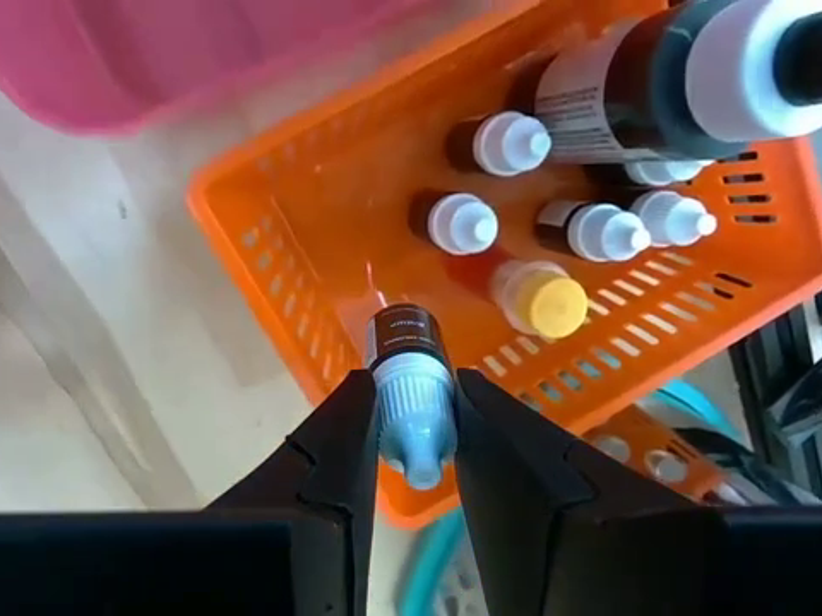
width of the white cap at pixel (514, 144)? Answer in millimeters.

20 millimeters

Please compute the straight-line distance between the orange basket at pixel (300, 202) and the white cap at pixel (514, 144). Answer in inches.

2.8 inches

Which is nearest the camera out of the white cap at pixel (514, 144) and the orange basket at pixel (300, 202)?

the white cap

